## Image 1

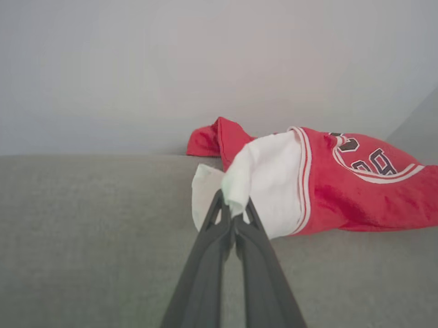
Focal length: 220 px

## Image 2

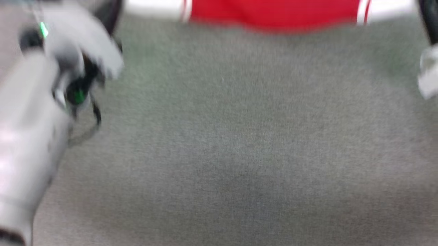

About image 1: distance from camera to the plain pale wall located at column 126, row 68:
326 mm.
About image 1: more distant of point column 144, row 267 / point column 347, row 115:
Point column 347, row 115.
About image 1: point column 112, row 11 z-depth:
268 mm.
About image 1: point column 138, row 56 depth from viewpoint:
314 mm.
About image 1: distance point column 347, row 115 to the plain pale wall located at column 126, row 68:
431 mm.
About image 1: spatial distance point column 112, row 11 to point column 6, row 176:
219 mm.
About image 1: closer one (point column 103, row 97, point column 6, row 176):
Point column 6, row 176.
